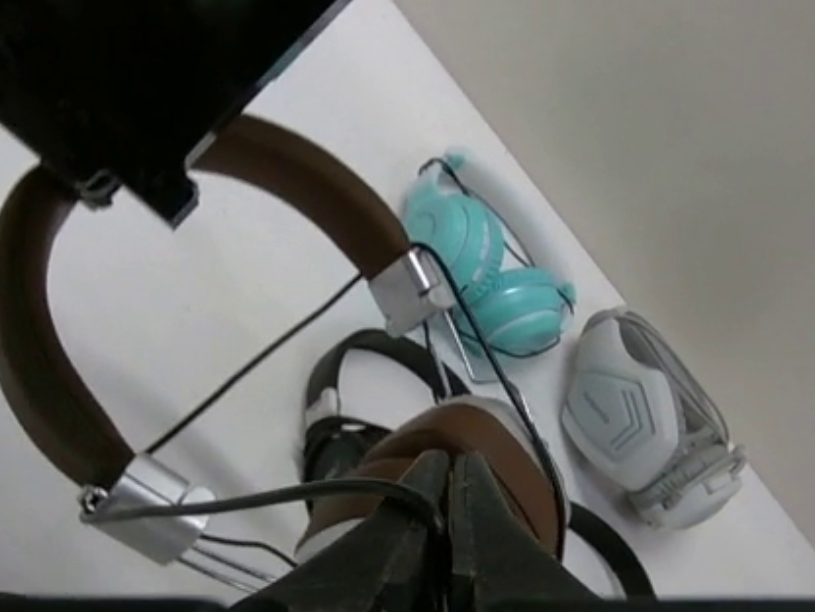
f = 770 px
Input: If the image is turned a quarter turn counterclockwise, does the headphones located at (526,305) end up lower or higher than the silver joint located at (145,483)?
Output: higher
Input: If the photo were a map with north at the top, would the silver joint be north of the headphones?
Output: no
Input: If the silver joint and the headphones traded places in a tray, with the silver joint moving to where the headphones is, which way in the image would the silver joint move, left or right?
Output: right
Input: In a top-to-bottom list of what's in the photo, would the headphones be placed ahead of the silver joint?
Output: yes
